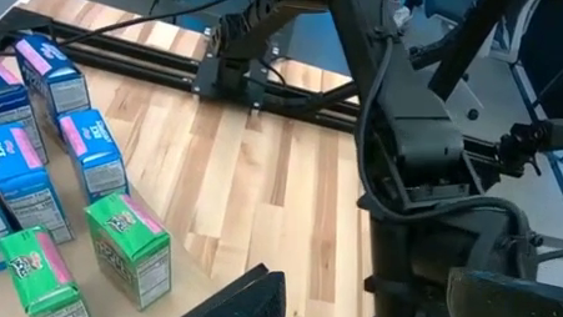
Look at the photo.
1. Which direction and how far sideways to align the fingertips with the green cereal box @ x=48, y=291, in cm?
Around 23.8 cm to the left.
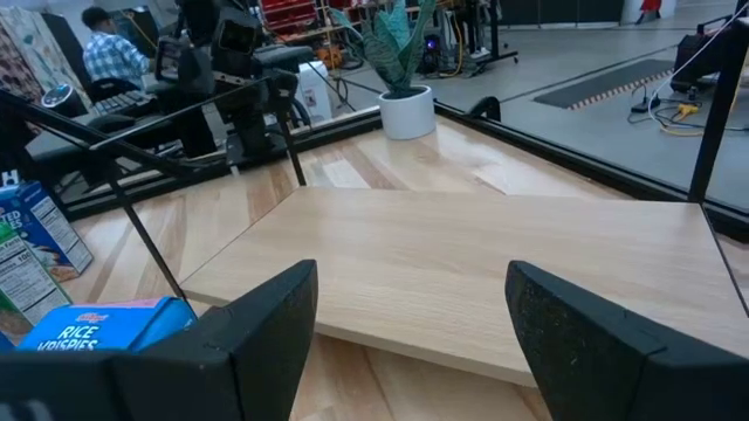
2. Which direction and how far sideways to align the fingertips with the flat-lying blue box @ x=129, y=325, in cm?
Around 12.9 cm to the left.
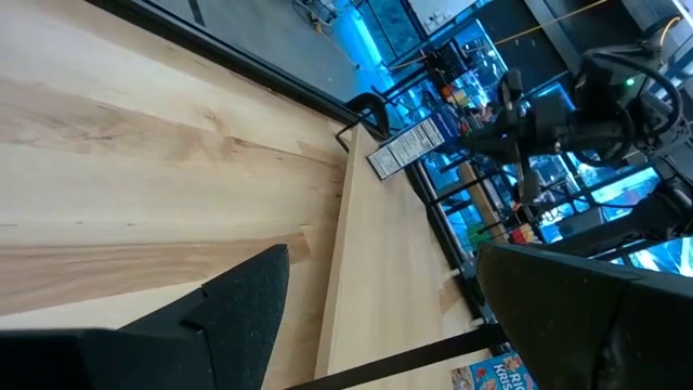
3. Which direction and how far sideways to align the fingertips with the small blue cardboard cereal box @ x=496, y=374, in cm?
Around 16.7 cm to the right.
